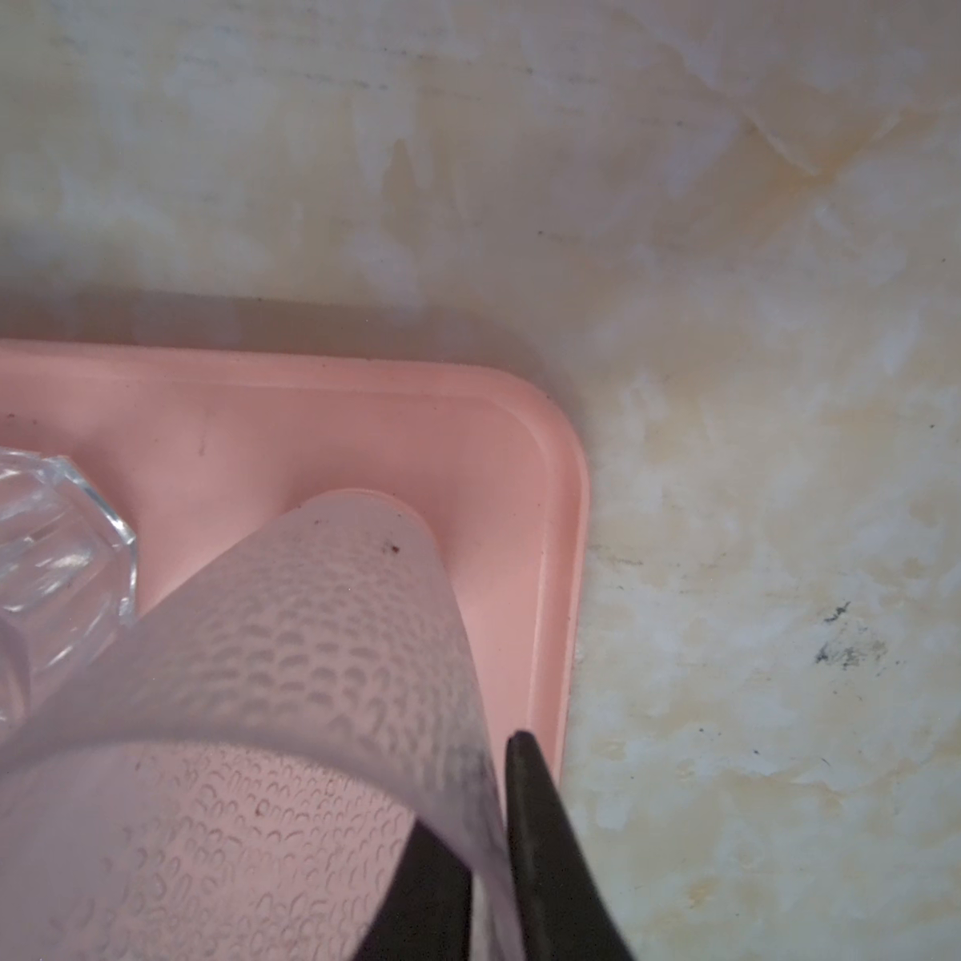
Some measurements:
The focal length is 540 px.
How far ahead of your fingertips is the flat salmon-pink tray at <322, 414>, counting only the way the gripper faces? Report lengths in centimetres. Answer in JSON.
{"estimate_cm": 7.6}
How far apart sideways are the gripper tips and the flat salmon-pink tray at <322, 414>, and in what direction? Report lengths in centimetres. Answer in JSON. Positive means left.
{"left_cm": 4.3}
